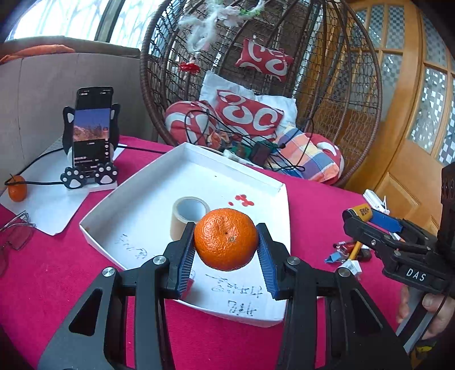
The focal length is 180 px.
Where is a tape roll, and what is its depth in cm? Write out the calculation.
Location: (187, 208)
Opposite edges: (170, 227), (200, 198)
Size in pixels = sqrt((200 - 170)**2 + (227 - 198)**2) = 42 px
True size ~ 5.5 cm
Distance = focal length * true size / size in pixels = 180 * 5.5 / 42 = 23.6 cm
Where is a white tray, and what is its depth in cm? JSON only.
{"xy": [128, 226], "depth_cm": 21.4}
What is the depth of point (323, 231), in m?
0.34
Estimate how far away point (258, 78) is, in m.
0.93
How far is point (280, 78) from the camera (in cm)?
85.6
